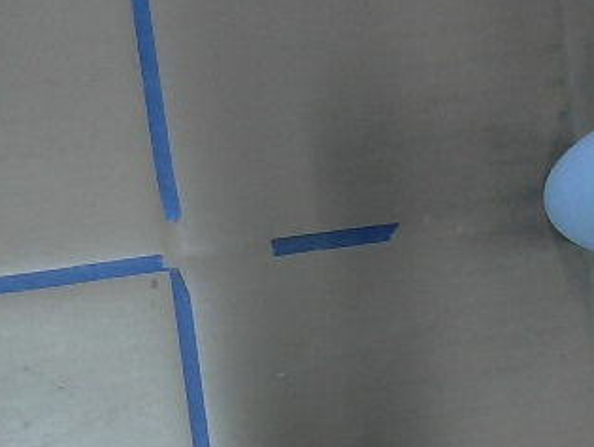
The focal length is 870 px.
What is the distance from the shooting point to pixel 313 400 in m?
0.507

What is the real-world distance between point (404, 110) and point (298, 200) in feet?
0.259

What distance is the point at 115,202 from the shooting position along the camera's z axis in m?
0.500

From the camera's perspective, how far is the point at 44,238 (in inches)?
19.55

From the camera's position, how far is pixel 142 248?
501 millimetres

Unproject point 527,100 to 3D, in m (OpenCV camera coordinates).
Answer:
(0.131, -0.069, 0.520)

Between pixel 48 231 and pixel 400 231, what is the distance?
204 millimetres

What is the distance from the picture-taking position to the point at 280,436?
50.5 cm

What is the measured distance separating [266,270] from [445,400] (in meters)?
0.130

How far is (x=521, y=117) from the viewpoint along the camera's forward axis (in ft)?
1.705

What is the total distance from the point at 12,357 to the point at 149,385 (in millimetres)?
82

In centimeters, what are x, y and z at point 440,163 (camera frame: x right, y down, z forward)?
(8.2, -3.4, 51.5)

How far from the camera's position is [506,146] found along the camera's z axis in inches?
20.43

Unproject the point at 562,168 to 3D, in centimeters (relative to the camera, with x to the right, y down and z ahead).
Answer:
(14.0, -2.8, 47.9)

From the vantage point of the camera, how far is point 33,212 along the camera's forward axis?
1.629 ft

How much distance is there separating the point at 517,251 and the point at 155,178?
0.214 metres

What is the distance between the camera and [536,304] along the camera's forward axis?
0.518 meters

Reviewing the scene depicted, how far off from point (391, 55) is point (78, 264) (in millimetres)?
216
